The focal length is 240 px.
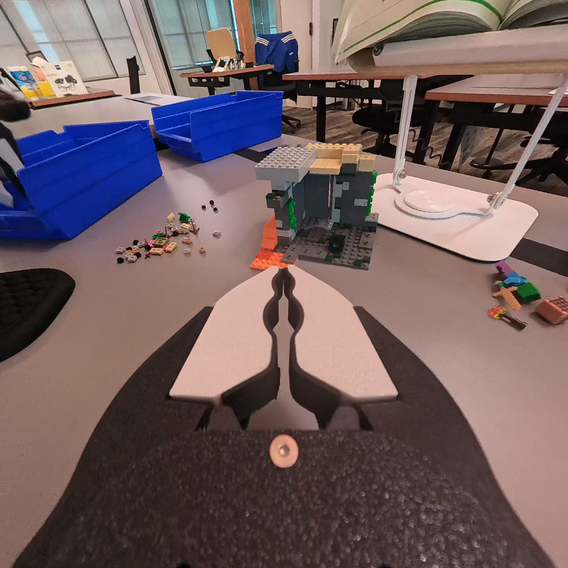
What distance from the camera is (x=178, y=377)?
6.8cm

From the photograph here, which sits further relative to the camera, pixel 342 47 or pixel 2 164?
pixel 2 164

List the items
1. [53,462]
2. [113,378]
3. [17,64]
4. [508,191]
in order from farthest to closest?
1. [17,64]
2. [508,191]
3. [113,378]
4. [53,462]

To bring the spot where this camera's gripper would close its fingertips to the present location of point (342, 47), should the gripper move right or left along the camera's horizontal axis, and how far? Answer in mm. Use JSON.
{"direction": "right", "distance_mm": 72}

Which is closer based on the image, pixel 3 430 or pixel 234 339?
pixel 234 339

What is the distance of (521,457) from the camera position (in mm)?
136

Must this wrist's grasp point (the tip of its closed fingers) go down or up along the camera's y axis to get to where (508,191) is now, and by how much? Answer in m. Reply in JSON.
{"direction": "up", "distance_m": 0.104}

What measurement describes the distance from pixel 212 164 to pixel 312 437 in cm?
63.6

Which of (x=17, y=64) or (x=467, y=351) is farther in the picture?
(x=17, y=64)

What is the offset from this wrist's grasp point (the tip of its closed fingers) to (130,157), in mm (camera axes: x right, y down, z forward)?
(-287, -227, 299)

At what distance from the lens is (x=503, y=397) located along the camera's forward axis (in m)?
0.16

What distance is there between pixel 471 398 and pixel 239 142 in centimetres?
68.1

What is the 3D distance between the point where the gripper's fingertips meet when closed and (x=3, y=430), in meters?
0.23

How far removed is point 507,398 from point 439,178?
37.7cm

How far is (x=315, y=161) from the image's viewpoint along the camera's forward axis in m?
0.27

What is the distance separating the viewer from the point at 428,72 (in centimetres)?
25.9

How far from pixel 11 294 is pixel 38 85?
3.02 meters

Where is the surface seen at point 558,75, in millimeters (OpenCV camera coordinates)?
(1343, -1021, 1166)

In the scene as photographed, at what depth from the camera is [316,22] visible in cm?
387.5

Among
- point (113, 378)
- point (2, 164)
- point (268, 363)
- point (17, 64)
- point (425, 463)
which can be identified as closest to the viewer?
point (425, 463)

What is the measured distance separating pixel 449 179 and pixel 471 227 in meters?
0.17

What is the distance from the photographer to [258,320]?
8.9 cm

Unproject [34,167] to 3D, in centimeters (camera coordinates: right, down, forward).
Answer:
(-31.3, -14.6, 29.9)

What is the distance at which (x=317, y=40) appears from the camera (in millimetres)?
4005

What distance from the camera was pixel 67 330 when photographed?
0.23m

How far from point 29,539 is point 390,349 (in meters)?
0.21

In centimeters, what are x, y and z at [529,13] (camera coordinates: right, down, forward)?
(18.6, -20.6, 18.1)
